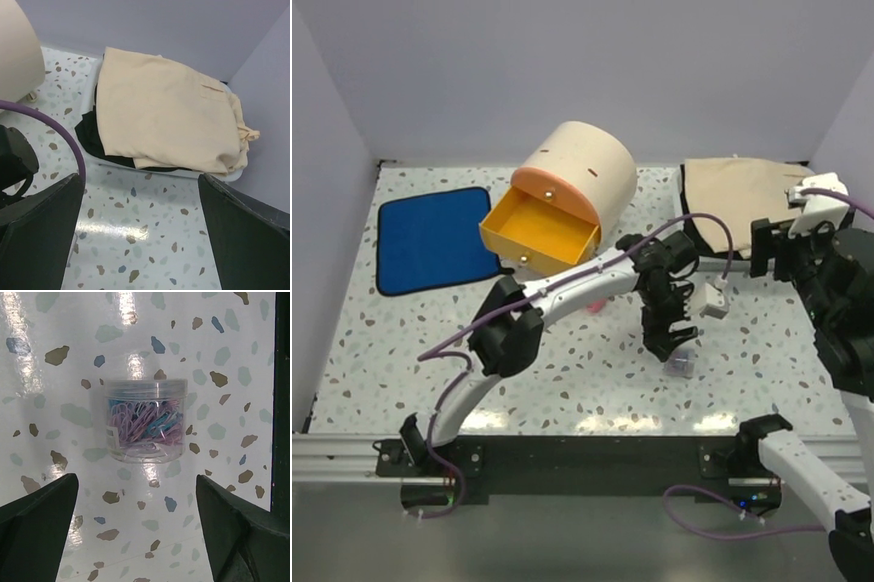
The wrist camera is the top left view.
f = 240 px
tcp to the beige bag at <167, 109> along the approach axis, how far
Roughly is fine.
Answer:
~26cm.
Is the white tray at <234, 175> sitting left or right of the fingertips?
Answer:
Right.
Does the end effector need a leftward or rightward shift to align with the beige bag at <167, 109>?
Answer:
Right.
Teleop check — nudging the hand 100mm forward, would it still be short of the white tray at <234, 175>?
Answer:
Yes.
